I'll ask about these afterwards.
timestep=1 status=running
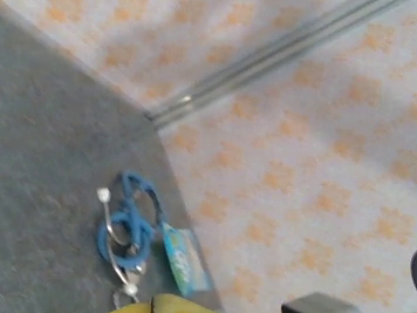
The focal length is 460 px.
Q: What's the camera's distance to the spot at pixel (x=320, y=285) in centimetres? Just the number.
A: 73.8
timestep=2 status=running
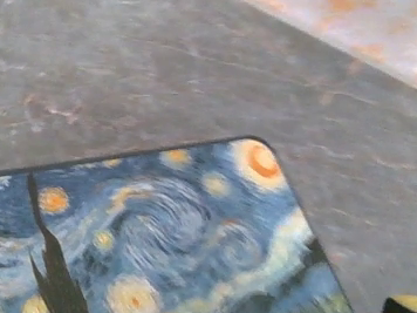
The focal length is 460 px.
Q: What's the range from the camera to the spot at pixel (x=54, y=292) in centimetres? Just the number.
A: 17.6
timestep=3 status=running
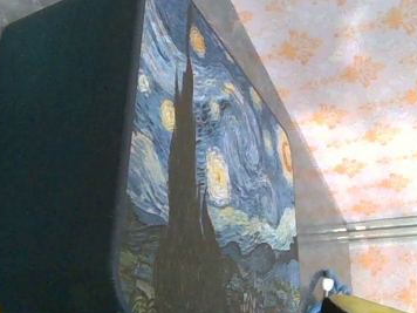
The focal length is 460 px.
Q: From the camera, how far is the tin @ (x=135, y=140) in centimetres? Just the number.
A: 13.3
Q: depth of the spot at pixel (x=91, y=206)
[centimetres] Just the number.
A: 12.4
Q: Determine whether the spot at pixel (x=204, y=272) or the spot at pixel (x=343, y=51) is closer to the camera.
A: spot at pixel (x=204, y=272)
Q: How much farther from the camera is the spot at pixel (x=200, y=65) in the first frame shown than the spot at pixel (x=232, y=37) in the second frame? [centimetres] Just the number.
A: 36.9
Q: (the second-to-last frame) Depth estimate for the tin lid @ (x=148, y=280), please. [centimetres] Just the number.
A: 19.8
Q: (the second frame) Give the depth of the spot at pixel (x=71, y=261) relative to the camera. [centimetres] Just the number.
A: 18.6
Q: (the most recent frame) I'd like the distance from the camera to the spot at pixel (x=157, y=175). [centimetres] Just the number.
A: 14.1
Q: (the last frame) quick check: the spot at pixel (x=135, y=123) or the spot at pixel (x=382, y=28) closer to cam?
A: spot at pixel (x=135, y=123)
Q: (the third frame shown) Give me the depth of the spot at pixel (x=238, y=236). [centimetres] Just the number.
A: 19.2
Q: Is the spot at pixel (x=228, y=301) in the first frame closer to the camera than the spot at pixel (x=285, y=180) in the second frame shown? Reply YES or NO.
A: NO
